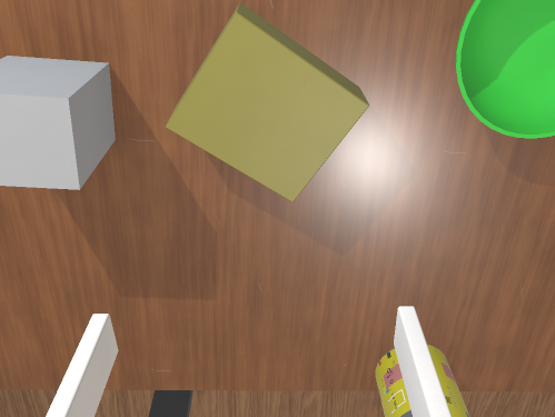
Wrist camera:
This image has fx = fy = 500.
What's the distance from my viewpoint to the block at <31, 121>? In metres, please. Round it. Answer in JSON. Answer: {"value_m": 0.29}
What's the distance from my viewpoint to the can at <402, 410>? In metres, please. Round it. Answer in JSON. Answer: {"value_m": 0.44}
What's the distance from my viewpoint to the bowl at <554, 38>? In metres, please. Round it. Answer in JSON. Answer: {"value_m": 0.35}
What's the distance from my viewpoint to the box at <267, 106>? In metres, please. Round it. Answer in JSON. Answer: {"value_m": 0.33}
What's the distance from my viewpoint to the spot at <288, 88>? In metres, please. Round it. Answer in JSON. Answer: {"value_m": 0.32}
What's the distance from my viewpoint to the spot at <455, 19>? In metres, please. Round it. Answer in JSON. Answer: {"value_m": 0.35}
